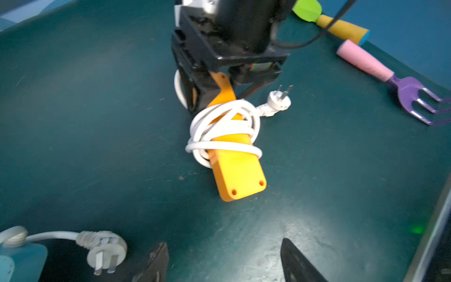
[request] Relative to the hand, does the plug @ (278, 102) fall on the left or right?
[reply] right
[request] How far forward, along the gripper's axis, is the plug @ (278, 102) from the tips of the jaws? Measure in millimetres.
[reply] 174 millimetres
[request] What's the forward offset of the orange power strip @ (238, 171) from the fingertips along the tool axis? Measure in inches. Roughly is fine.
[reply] 3 inches
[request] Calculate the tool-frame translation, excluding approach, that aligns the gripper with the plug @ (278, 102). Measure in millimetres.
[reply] right by 81 millimetres; up by 44 millimetres
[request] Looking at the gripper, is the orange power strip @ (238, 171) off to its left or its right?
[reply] right
